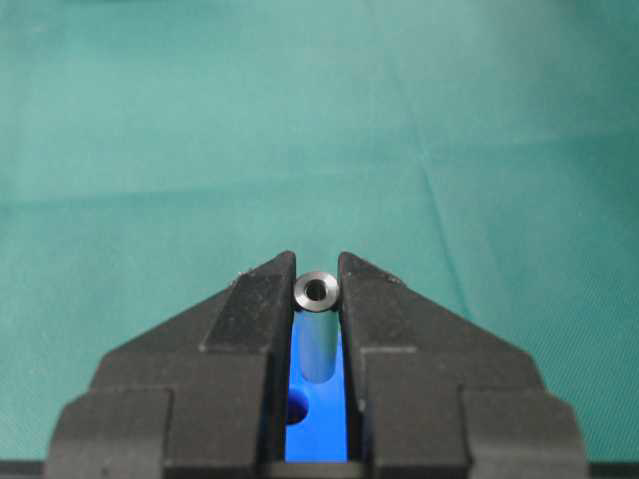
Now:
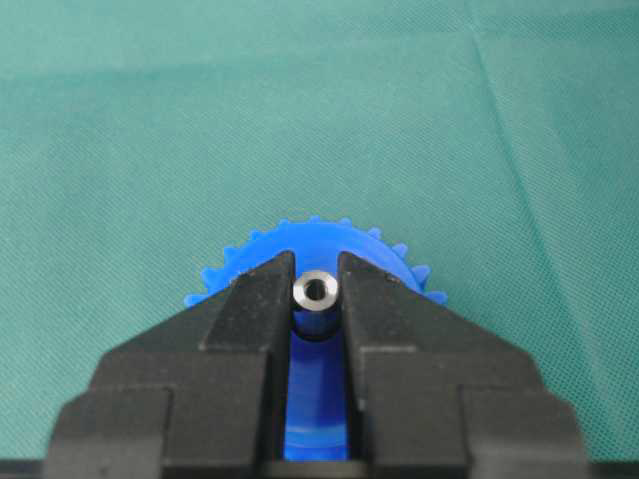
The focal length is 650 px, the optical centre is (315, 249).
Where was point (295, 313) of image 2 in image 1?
moved
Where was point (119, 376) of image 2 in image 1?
on the gripper
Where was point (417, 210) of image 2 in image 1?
hidden
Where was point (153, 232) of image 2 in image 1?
hidden
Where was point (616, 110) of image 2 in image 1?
[537, 225]
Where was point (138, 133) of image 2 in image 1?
[151, 246]
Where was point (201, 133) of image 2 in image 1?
[202, 245]
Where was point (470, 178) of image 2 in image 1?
[419, 282]
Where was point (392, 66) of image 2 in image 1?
[357, 190]
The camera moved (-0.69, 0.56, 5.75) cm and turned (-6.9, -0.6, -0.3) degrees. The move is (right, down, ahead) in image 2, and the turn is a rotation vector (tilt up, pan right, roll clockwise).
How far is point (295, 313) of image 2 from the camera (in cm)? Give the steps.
Match in image 1: it moved, so can't triangulate
Depth: about 14.3 cm
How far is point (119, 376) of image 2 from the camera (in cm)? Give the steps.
Match in image 1: it moves with the camera, so can't triangulate
Depth: about 8.7 cm
